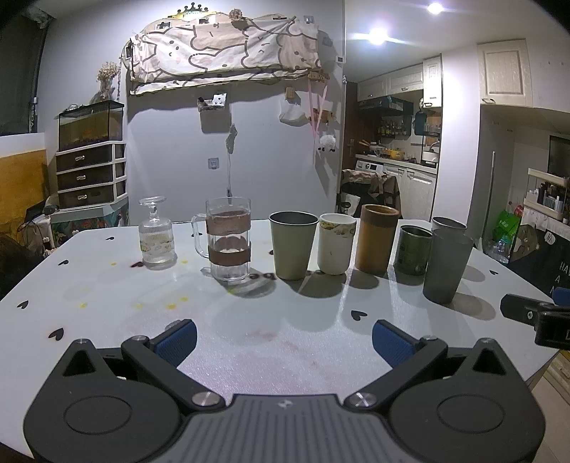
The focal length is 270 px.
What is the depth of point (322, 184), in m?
1.374
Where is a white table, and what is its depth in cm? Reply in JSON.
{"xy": [107, 285], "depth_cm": 39.4}
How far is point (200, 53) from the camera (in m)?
0.939
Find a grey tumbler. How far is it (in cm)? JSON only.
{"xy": [447, 265], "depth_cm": 36.1}
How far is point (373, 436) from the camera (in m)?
0.046
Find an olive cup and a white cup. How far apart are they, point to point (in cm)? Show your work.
Olive cup: pixel (292, 246), depth ≈ 42.1 cm
White cup: pixel (336, 244), depth ≈ 43.9 cm
Offset in the image plane ≈ 7.3 cm
Depth offset = 43.9 - 42.1 = 1.8 cm
Straight-line distance = √(offset in the image plane² + depth offset²) = √(7.3² + 1.8²) = 7.5 cm
